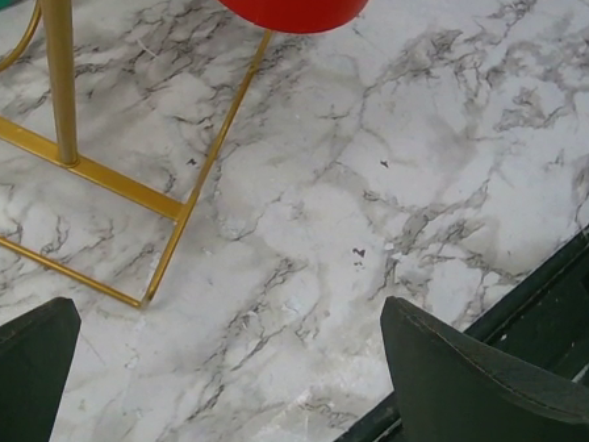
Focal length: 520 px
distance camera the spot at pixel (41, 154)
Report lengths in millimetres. 278
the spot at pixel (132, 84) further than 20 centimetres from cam yep
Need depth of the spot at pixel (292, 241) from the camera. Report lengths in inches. 14.5
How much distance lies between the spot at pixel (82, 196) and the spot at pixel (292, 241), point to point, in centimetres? 14.6
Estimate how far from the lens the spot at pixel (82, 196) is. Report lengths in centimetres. 32.7
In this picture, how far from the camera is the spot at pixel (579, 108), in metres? 0.516
